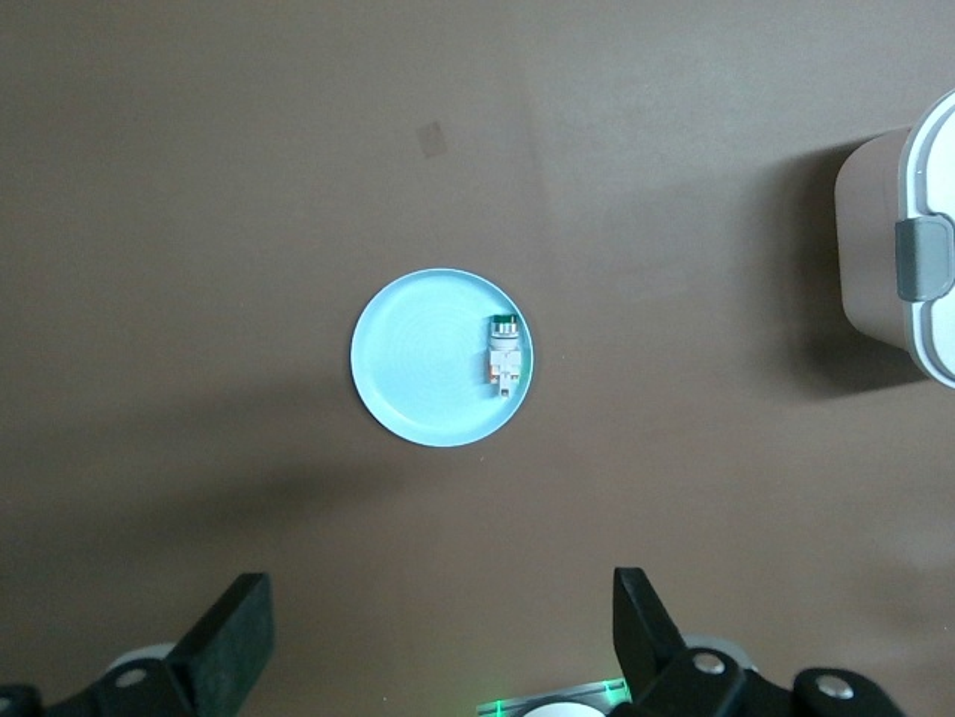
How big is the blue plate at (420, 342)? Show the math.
Physical size ≈ 18.5 cm
Edge pixels: (351, 357), (531, 357)
Size in the image = 531 − 351 = 180 px
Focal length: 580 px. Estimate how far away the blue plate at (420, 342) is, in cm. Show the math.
Depth = focal length × physical size / size in the image = 580 × 18.5 / 180 = 59.6 cm
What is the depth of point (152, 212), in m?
0.568
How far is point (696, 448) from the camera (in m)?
0.629
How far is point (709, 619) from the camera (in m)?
0.674
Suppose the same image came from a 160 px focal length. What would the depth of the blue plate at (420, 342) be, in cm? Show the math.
Depth = focal length × physical size / size in the image = 160 × 18.5 / 180 = 16.4 cm
